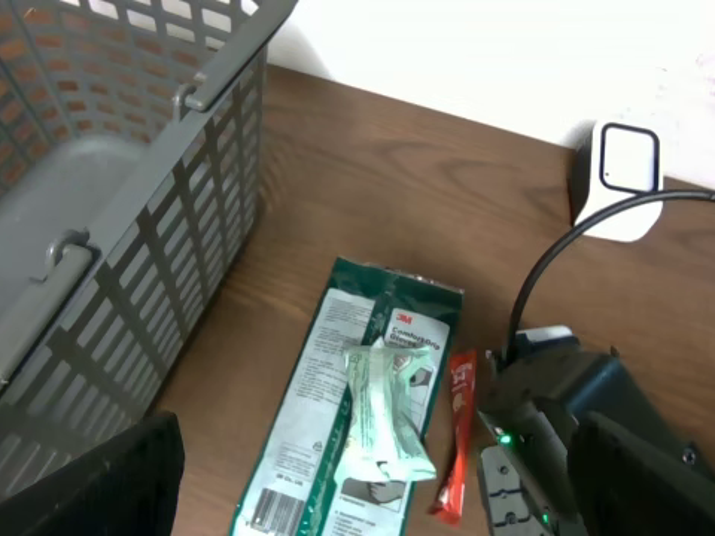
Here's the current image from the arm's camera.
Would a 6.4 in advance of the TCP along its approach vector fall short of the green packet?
yes
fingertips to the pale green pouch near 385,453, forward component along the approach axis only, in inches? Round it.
~8 in
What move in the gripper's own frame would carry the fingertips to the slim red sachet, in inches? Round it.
2 in right / 11 in down / 8 in forward
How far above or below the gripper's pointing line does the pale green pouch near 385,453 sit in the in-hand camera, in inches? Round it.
9 in down
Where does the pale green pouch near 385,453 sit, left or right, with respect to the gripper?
right
